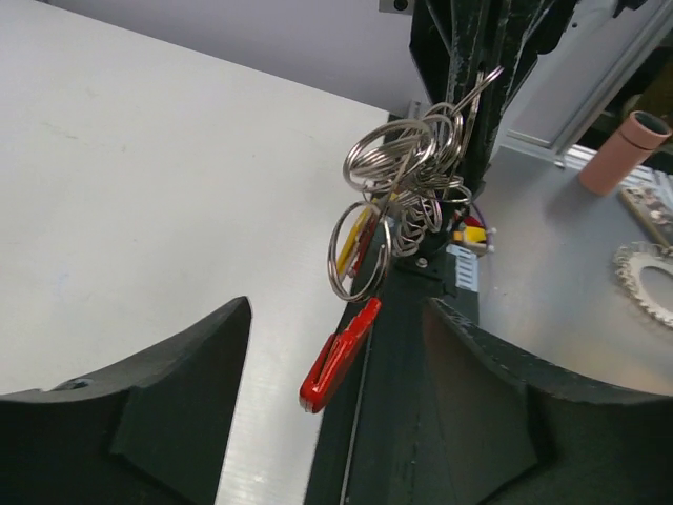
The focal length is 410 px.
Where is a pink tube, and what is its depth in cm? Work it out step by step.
Position in the image: (626, 153)
Opposite edges: (607, 138), (635, 166)
Size in the image = √((635 - 607)² + (166 - 138)²) = 40 px
Real size ≈ 6.3 cm
Depth = focal length · real size / size in the image = 410 · 6.3 / 40 = 64.6 cm
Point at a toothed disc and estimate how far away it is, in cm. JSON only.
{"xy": [647, 279], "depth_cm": 63.2}
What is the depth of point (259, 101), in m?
0.68
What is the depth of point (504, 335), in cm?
51.2
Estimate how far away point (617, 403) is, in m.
0.04
